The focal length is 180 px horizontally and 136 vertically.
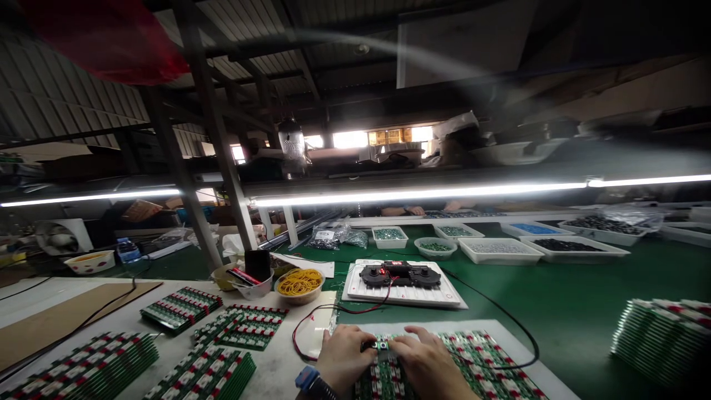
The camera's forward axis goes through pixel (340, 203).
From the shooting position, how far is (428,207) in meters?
1.217

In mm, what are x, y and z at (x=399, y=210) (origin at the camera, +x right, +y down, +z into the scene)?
(427, 67, 1258)

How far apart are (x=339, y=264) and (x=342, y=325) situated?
1.088 ft

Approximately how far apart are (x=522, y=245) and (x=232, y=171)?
1045 millimetres

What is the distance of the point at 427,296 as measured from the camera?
45.7 cm

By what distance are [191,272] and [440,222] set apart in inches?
47.52

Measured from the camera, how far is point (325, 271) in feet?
2.048

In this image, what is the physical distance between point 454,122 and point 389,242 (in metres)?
0.625

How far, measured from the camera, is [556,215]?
86.2 centimetres

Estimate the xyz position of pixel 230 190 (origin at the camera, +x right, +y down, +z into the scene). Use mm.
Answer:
(-322, -53, 516)

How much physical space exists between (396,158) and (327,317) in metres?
0.574

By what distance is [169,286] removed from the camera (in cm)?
59.7

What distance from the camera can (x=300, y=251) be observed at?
837 mm

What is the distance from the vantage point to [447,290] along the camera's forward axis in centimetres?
47.1

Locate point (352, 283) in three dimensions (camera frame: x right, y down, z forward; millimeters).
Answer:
(38, 324, 536)

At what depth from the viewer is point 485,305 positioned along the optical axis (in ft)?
1.419

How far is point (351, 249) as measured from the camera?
2.700 ft

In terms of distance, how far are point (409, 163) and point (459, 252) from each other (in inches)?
20.32
